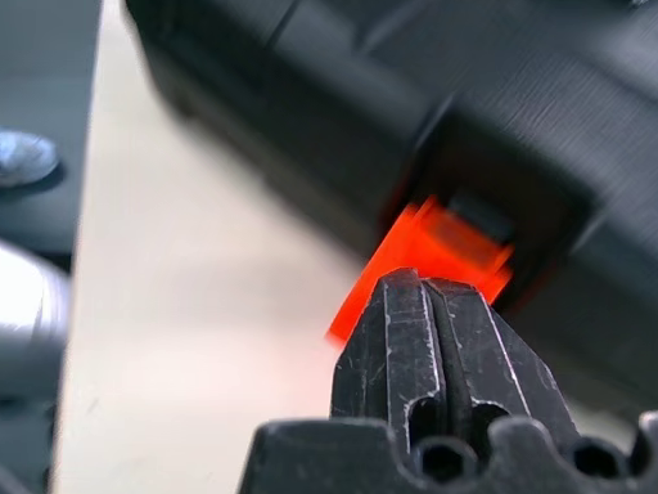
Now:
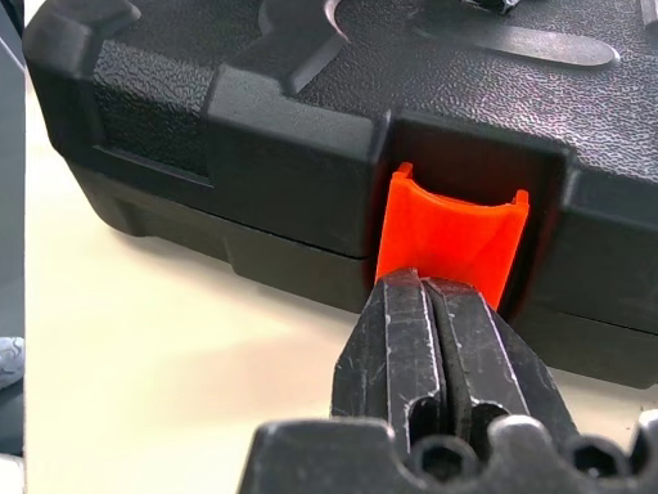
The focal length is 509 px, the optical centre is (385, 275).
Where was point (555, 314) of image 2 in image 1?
[534, 331]
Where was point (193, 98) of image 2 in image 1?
[265, 22]
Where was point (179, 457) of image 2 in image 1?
[169, 341]
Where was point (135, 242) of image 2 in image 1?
[180, 118]
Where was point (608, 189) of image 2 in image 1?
[620, 248]
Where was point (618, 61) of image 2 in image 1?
out of view
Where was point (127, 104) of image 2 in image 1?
[202, 4]
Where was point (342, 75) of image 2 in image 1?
[417, 39]
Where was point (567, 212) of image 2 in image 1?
[574, 256]
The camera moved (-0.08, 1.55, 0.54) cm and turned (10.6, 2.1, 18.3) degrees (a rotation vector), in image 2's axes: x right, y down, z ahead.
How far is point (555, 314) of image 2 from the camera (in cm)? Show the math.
Same point in image 1: (534, 331)
Lens distortion: small
Corrected for the turn = (534, 331) rotated by (-10.6, -2.1, -18.3) degrees = (544, 378)
Parallax in y = 378 - 314 = 64 px
Pixels from centre = 378 - 275 = 103 px
Depth = (focal length * move down - pixels from centre * move ahead) / parallax = (509 * 1.55 - 103 * 0.54) / 64 = (788.95 - 55.62) / 64 = 733.33 / 64 = 11.5 cm
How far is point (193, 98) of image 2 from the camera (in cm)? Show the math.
Same point in image 1: (265, 22)
Lens distortion: small
Corrected for the turn = (265, 22) rotated by (-10.6, -2.1, -18.3) degrees = (198, 176)
Parallax in y = 176 - 98 = 78 px
Pixels from centre = 176 - 275 = -99 px
Depth = (focal length * move down - pixels from centre * move ahead) / parallax = (509 * 1.55 - (-99) * 0.54) / 78 = (788.95 - (-53.46)) / 78 = 842.41 / 78 = 10.8 cm
